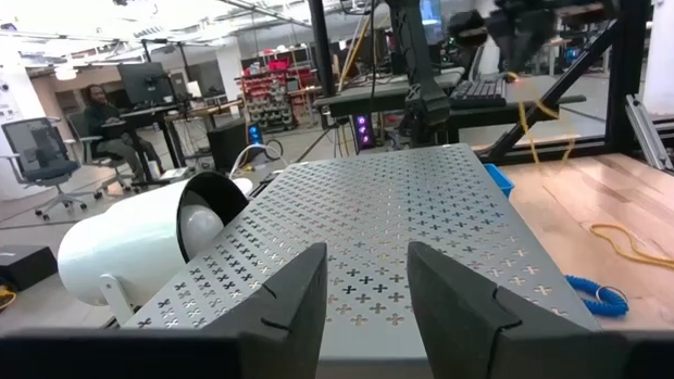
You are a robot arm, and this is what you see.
i need the depth for the surface at (20, 17)
A) 2169 mm B) 19417 mm C) 9352 mm D) 4504 mm
D
How far away from the viewer does the surface at (66, 215) sit?
A) 3872 mm B) 6649 mm
A
Distance of the surface at (372, 283) from the lens?
A) 118 mm B) 173 mm
B
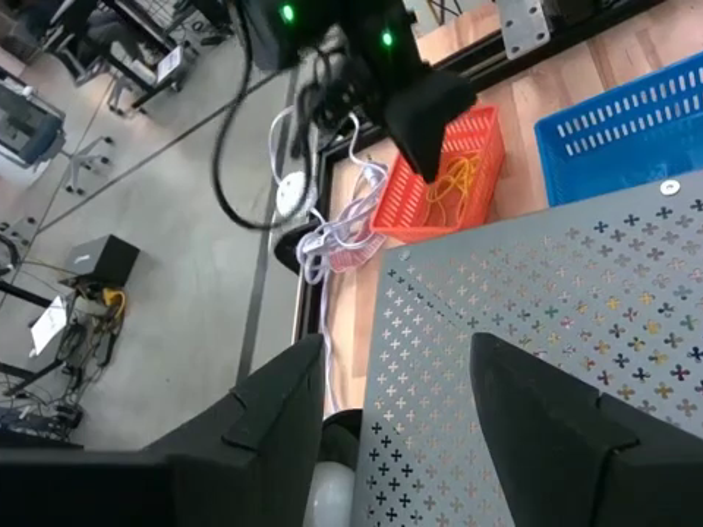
i need the depth for the surface at (183, 265)
A) 1615 mm B) 2765 mm
B
How far away from the viewer does the surface at (68, 417) sit?
A) 1634 mm B) 4411 mm C) 2685 mm
C
Distance of the surface at (511, 270) from the lens?
A) 295 mm B) 491 mm C) 178 mm
A
